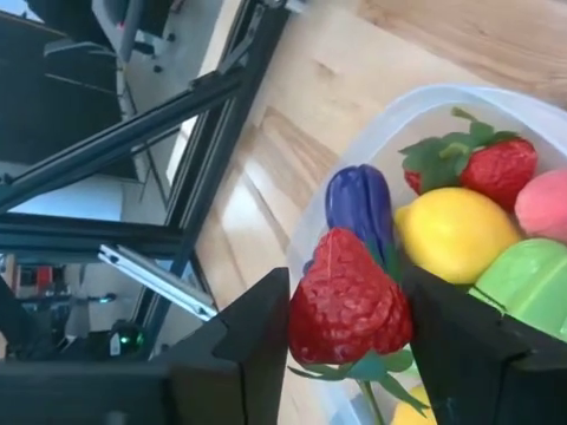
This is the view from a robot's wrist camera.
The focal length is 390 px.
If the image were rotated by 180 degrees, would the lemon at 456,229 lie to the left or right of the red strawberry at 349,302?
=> left
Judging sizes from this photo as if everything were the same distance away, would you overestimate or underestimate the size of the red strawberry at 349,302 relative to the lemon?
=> overestimate
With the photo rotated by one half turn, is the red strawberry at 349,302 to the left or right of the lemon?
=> right
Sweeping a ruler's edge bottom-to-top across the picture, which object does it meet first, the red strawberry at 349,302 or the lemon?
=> the red strawberry
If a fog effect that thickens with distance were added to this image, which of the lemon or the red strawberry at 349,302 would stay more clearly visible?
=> the red strawberry
